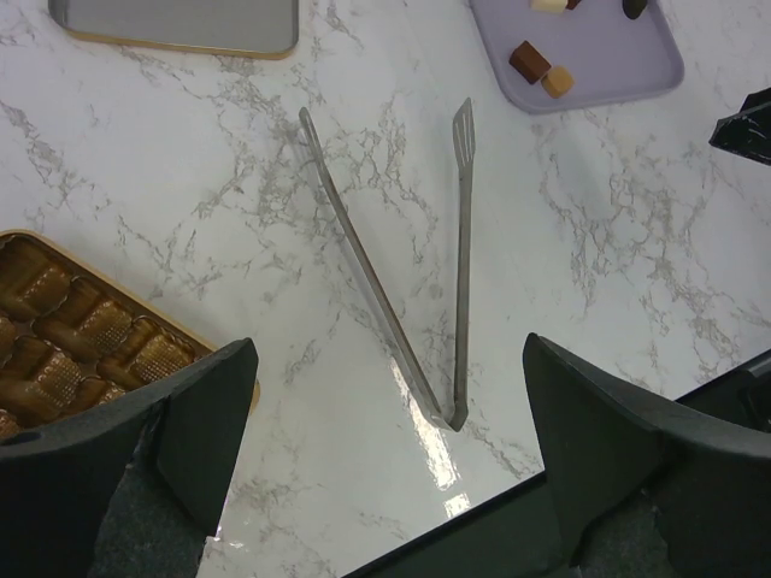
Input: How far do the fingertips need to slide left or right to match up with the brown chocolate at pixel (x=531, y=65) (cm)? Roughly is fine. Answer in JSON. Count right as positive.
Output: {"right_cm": 13}
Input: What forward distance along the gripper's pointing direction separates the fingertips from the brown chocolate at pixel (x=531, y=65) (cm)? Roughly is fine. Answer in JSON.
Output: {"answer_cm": 36}
